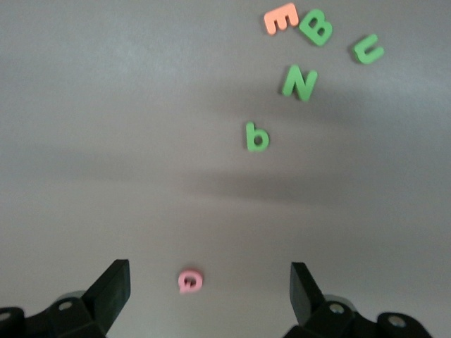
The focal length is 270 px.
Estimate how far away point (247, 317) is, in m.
0.398
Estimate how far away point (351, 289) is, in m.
0.379
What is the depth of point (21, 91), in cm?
30.0
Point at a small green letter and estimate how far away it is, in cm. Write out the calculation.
Pixel: (318, 33)
Edge pixels: (306, 16), (329, 37)
Size in pixels = √((329 - 306)² + (37 - 16)²) = 31 px
True size ≈ 3.2 cm
Depth = focal length × true size / size in pixels = 270 × 3.2 / 31 = 27.9 cm
